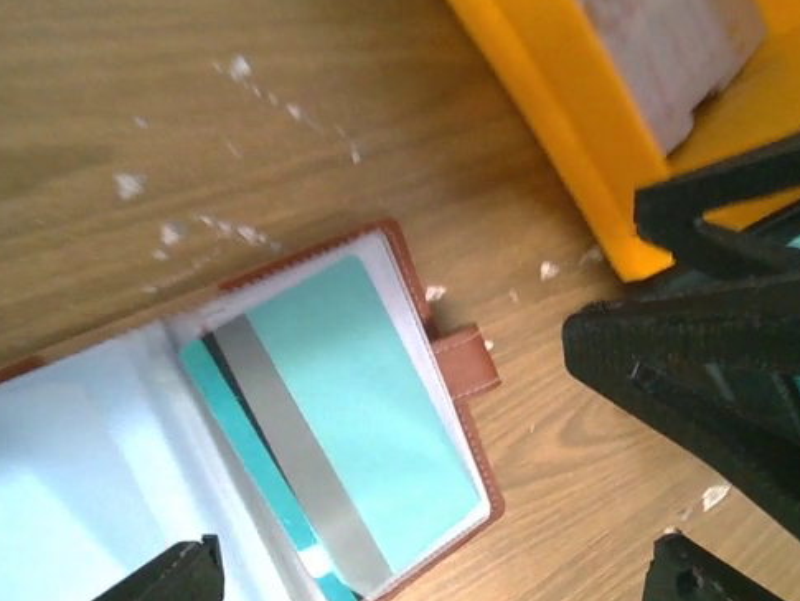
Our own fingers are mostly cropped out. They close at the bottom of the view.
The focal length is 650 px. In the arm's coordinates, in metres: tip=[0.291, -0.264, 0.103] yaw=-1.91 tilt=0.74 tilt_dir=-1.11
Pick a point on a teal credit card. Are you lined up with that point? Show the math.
Teal credit card: at (320, 377)
Spot straight below the gripper: (259, 500)
Error right in the picture: about 0.015 m
Error up in the picture: about 0.032 m
Picture right, in the arm's axes = (cos(yaw), sin(yaw)) = (cos(-1.91), sin(-1.91)) = (-0.333, -0.943)
Picture up, in the arm's axes = (-sin(yaw), cos(yaw)) = (0.943, -0.333)
Move = error right * picture right + error up * picture up = 0.015 * (-0.333, -0.943) + 0.032 * (0.943, -0.333) = (0.025, -0.025) m
Goal = tip + move = (0.291, -0.264) + (0.025, -0.025) = (0.316, -0.289) m
Length of the move = sqrt(0.025^2 + (-0.025)^2) = 0.035 m
Lined up (within 0.02 m)? 0.035 >= 0.02, so no
